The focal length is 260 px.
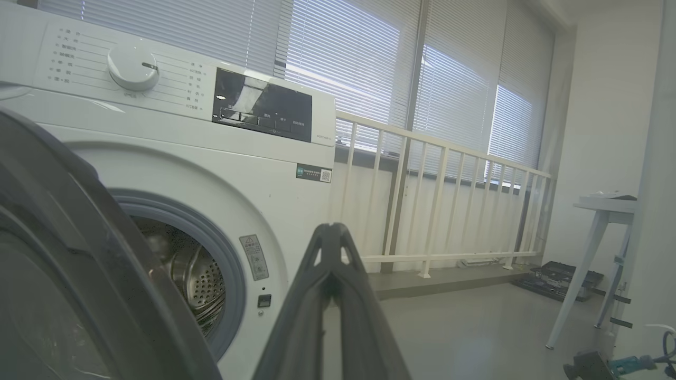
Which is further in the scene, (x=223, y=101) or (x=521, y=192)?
(x=521, y=192)

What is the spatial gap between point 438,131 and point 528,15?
1397 mm

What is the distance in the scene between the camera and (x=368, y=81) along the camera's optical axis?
55.82 inches

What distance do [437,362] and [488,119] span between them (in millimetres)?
1654

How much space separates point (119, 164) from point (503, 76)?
93.79 inches

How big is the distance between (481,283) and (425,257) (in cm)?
49.9

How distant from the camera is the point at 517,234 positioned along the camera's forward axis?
2.11 m

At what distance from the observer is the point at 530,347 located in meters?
1.16

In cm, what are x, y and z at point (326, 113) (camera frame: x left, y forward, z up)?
(1.6, 44.1, 11.7)

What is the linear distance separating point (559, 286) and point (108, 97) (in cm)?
255.8

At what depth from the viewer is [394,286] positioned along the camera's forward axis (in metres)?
1.54

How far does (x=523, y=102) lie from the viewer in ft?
6.94

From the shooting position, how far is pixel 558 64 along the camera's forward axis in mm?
2282

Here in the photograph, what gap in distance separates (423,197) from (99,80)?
5.123ft

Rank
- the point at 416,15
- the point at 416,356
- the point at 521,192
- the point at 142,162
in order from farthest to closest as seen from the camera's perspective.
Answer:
the point at 521,192 > the point at 416,15 > the point at 416,356 > the point at 142,162

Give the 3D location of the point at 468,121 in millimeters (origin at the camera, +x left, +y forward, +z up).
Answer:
(-929, 1825, 435)

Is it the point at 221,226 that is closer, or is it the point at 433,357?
the point at 221,226

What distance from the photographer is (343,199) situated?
136.6 centimetres

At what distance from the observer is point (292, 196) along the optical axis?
0.42 meters

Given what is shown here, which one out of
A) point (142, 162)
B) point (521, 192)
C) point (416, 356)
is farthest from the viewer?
point (521, 192)

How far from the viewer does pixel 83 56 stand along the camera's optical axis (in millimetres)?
294

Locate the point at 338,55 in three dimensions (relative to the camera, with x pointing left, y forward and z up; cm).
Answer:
(-1.4, 131.9, 64.5)

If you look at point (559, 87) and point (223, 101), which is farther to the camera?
point (559, 87)
